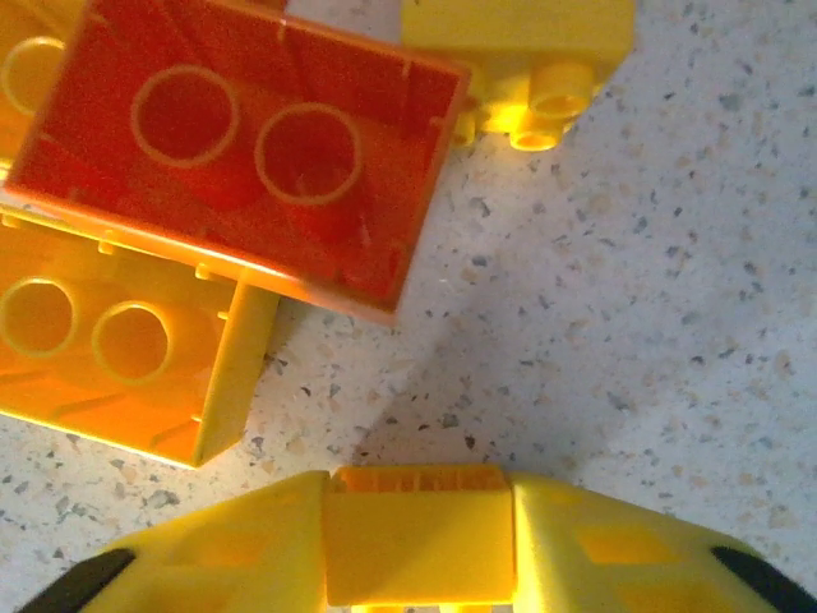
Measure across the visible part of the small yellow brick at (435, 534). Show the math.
Actual size ~ 3.0 cm
Edge pixels: (326, 536), (515, 533)
Size in the image = sqrt((515 - 326)**2 + (536 - 533)**2) = 189 px
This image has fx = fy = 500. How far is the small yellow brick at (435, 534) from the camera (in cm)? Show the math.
Depth = focal length * actual size / size in the image = 500 * 3.0 / 189 = 7.9 cm
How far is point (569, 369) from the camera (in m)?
0.10
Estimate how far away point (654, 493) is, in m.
0.10
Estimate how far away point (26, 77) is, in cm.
8.0
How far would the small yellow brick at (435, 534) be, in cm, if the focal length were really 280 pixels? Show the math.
Depth = focal length * actual size / size in the image = 280 * 3.0 / 189 = 4.4 cm
